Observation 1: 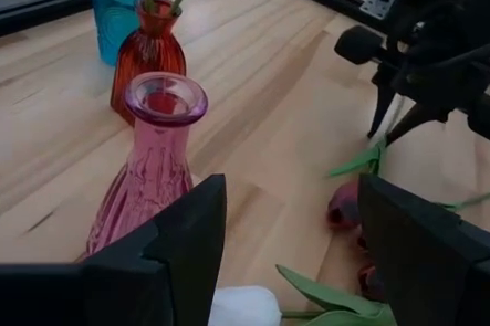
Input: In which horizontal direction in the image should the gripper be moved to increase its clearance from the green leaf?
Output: left
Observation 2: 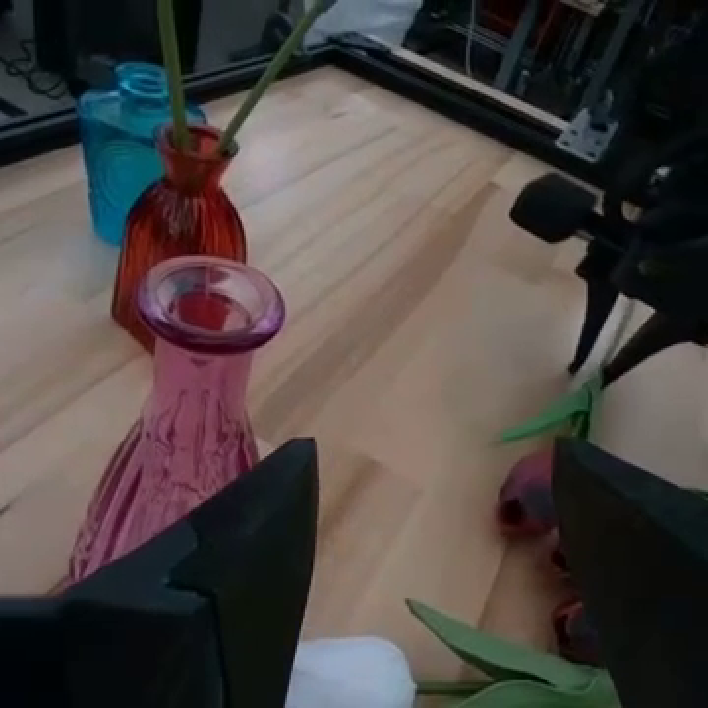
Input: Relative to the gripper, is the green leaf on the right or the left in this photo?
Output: right
